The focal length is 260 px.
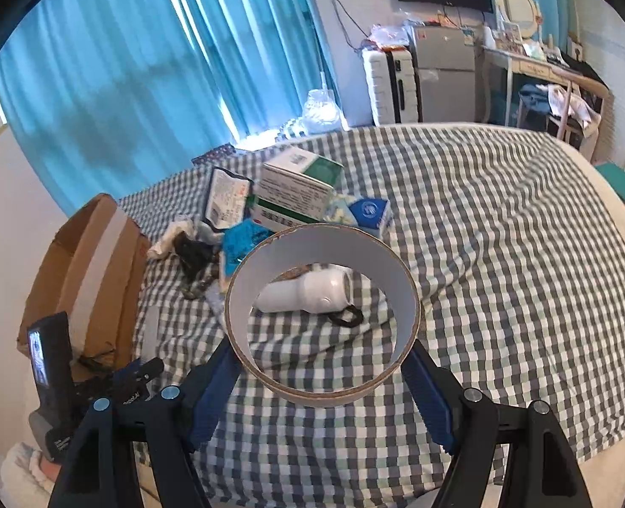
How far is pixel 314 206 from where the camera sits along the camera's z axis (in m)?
0.27

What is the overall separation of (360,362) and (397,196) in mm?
219

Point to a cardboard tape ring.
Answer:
[323,396]

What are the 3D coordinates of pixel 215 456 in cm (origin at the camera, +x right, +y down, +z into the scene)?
(-9.8, 19.4, 18.4)

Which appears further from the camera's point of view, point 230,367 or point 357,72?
point 357,72

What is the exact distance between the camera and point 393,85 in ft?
4.15

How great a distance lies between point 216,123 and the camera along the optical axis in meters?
1.75

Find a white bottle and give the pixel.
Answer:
(306, 292)

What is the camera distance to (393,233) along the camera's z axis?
300 millimetres

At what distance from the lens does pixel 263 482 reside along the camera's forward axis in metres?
0.16

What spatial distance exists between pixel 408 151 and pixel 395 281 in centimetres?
30.9

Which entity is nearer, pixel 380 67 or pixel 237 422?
pixel 237 422

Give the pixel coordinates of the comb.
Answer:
[151, 330]

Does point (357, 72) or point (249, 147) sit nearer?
point (357, 72)

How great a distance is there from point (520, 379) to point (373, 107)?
1.81 metres

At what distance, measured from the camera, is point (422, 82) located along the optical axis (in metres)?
1.22

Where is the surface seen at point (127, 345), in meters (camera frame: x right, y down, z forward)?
(-0.274, 0.128, 0.294)

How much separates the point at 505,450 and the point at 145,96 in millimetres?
1684

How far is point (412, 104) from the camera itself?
1.34m

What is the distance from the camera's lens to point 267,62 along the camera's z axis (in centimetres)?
157.7
